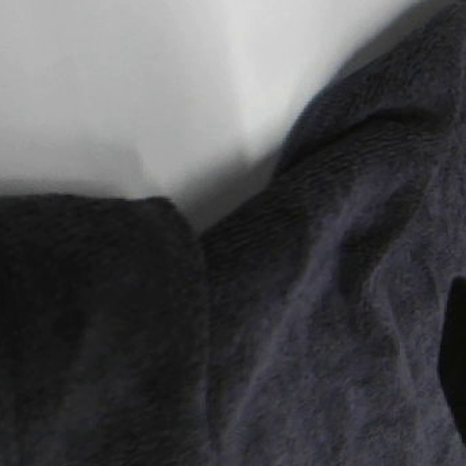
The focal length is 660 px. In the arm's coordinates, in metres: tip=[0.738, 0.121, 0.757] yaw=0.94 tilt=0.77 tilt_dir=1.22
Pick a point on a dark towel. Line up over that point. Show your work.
Dark towel: at (242, 364)
Going straight down, the gripper lands at: (164, 299)
Offset right in the image ≈ 0.026 m
Offset up in the image ≈ -0.024 m
Image right, in the arm's axes = (cos(yaw), sin(yaw)) = (cos(0.94), sin(0.94)) = (0.590, 0.808)
Image up, in the arm's axes = (-sin(yaw), cos(yaw)) = (-0.808, 0.590)
Move = offset right · image right + offset up · image up = 0.026 · (0.590, 0.808) + (-0.024) · (-0.808, 0.590) = (0.035, 0.007) m
Goal = tip + move = (0.738, 0.121) + (0.035, 0.007) = (0.773, 0.128) m
Distance to move = √(0.035² + 0.007²) = 0.036 m
Lined up to begin with (within 0.02 m)? 0.036 ≥ 0.02, so no
